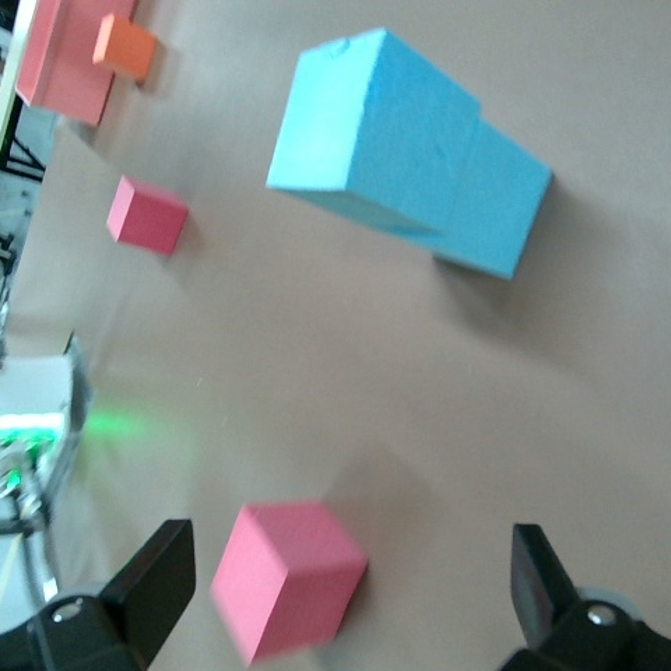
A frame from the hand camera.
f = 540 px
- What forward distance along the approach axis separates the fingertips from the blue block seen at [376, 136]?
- roughly 50 millimetres
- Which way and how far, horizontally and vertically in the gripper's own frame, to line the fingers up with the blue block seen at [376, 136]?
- 5 millimetres right and 129 millimetres up
